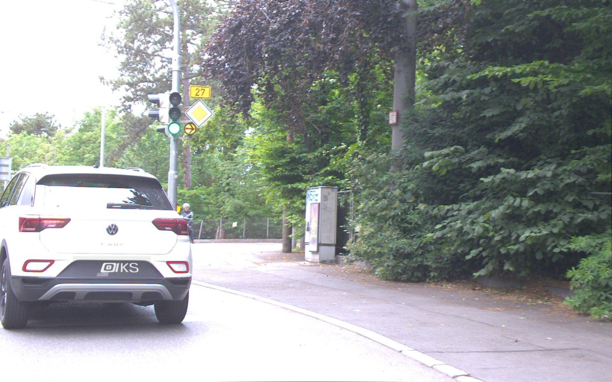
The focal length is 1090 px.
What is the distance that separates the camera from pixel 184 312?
34.4 feet

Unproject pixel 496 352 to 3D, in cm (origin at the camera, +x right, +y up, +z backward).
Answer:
(166, -142, -943)

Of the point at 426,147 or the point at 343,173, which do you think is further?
the point at 343,173

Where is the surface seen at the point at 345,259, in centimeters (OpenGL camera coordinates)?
(74, -130, -1969)

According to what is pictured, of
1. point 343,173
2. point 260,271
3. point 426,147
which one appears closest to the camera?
point 426,147

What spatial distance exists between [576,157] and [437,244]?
2622 millimetres

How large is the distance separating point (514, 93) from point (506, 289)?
101 inches

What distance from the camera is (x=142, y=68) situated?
216 feet

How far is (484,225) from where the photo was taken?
13.9m

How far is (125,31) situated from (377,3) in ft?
145

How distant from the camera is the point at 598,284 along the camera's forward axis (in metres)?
11.9

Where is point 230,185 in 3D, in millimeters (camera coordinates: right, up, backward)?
(-3986, 77, -59393)

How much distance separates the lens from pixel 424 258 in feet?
50.8

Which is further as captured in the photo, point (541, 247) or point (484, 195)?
point (484, 195)

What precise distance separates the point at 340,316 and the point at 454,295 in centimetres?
266

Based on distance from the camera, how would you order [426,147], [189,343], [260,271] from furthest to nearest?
1. [260,271]
2. [426,147]
3. [189,343]

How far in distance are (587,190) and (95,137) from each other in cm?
6928

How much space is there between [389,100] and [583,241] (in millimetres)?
10076

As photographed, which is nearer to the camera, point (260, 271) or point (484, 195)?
point (484, 195)

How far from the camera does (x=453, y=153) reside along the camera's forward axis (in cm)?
1422

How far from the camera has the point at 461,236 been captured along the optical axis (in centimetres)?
1426

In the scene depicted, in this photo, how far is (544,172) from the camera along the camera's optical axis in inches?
531

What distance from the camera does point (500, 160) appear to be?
13.5 m
